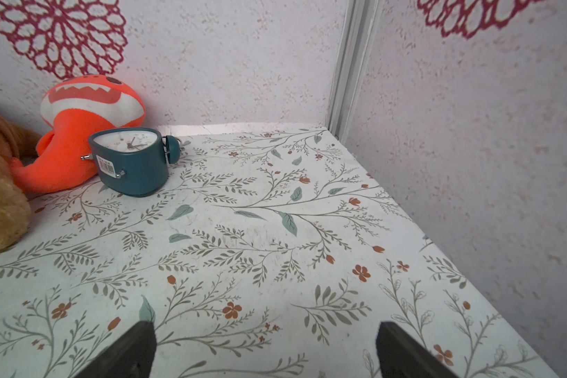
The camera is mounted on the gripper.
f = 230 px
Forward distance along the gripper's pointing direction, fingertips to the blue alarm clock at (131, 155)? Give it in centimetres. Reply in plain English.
The axial distance from the jaws to the blue alarm clock at (131, 155) is 20.2 cm.

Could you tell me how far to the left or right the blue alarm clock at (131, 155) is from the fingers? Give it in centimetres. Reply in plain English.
Relative to the jaws, the side-to-side position of the blue alarm clock at (131, 155) is 16.0 cm to the left.

